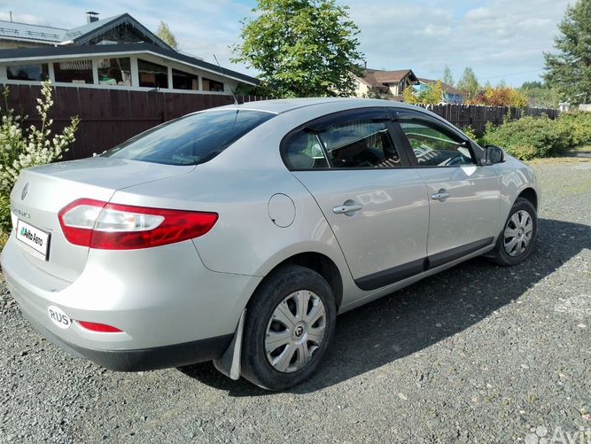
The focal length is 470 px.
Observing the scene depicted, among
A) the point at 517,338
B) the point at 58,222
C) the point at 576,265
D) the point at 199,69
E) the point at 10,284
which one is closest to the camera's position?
the point at 58,222

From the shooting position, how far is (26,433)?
2.41m

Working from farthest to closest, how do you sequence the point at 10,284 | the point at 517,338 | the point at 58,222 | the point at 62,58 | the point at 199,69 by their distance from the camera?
the point at 199,69
the point at 62,58
the point at 517,338
the point at 10,284
the point at 58,222

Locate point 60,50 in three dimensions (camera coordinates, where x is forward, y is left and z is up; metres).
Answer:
(12.44, 6.22, 4.56)

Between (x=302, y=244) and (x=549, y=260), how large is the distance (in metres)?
3.48

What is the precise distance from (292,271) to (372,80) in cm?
6063

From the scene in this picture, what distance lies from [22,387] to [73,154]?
224 inches

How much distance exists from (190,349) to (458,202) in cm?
245

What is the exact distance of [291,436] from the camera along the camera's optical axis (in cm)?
236

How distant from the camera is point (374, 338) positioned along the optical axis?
3.34 meters

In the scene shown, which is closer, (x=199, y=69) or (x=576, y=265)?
(x=576, y=265)

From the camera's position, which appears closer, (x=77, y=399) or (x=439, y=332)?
(x=77, y=399)

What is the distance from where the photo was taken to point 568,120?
21.1m

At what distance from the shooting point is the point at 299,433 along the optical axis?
2.38 metres

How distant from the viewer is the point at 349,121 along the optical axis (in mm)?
3239

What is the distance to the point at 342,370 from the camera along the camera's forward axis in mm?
2941

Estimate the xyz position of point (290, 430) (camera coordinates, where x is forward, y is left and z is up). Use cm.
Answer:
(241, 3, -107)

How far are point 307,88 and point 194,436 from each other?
39.4 ft

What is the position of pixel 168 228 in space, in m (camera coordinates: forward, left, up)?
(2.16, 0.58, -0.03)

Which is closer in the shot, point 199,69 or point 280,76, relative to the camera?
point 280,76

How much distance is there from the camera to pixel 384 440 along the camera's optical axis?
232cm

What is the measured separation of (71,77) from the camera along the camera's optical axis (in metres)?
14.2

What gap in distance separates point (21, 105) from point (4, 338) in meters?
4.86
